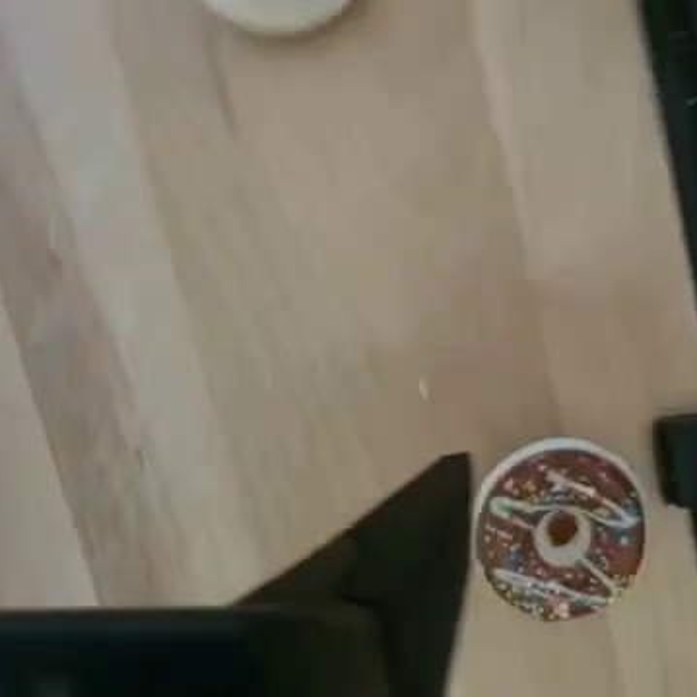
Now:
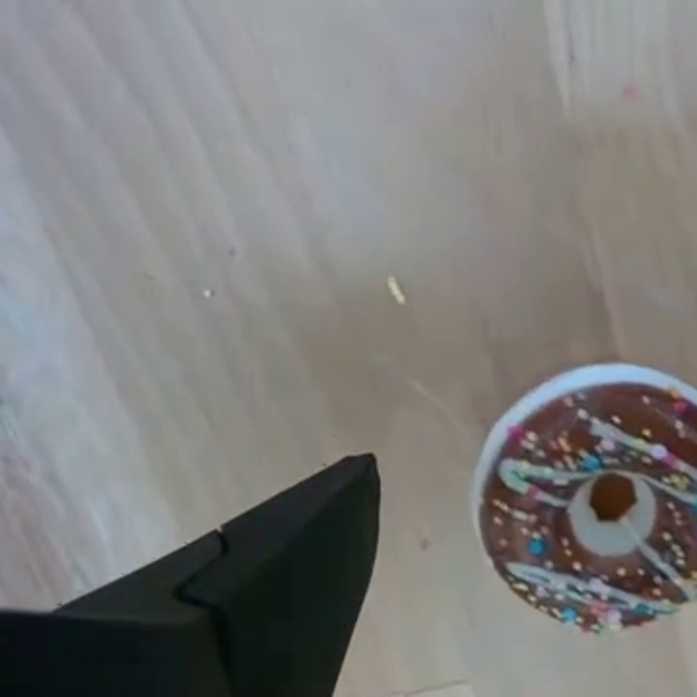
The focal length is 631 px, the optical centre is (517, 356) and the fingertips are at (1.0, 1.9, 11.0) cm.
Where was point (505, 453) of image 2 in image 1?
[494, 493]
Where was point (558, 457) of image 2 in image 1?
[527, 495]
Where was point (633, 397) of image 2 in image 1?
[574, 457]
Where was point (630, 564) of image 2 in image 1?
[574, 570]
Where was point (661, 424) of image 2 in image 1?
[592, 474]
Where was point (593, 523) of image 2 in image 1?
[549, 545]
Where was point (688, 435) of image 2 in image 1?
[609, 482]
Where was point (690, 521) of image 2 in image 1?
[612, 539]
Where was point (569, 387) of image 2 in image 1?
[534, 451]
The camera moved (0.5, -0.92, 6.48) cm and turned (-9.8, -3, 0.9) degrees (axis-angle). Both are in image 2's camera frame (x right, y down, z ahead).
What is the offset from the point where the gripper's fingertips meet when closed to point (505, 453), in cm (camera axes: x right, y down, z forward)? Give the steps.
In image 1: (494, 493)
Lens distortion: small
With the camera's turn undone = (494, 493) rotated by (9.8, 3, -0.9) degrees = (529, 383)
Disparity in y = 383 - 453 = -70 px
Pixels from centre = 383 - 356 = 27 px
Depth = (focal length * move down - pixels from centre * move ahead) / disparity = (631 * (-0.92) - 27 * 6.48) / (-70) = (-580.52 - 174.96) / (-70) = -755.48 / (-70) = 10.8 cm
Right of the camera = (x - centre x) * depth / focal length = (505 - 517) * 10.8 / 631 = -0.2 cm
Down from the camera = (y - centre y) * depth / focal length = (453 - 356) * 10.8 / 631 = 1.7 cm
Offset = (right, down, depth) - fingertips = (-0.2, 1.7, 10.8) - (1.0, 1.9, 11.0) = (-1.2, -0.2, -0.2) cm
Between the fingers? yes
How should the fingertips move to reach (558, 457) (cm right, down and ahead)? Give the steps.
In image 1: (527, 495)
Lens distortion: small
With the camera's turn undone = (527, 495) rotated by (9.8, 3, -0.9) degrees = (561, 385)
Disparity in y = 385 - 457 = -72 px
Pixels from centre = 385 - 356 = 29 px
Depth = (focal length * move down - pixels from centre * move ahead) / disparity = (631 * (-0.92) - 29 * 6.48) / (-72) = (-580.52 - 187.92) / (-72) = -768.44 / (-72) = 10.7 cm
Right of the camera = (x - centre x) * depth / focal length = (558 - 517) * 10.7 / 631 = 0.7 cm
Down from the camera = (y - centre y) * depth / focal length = (457 - 356) * 10.7 / 631 = 1.7 cm
Offset = (right, down, depth) - fingertips = (0.7, 1.7, 10.7) - (1.0, 1.9, 11.0) = (-0.3, -0.2, -0.3) cm
Between the fingers? yes
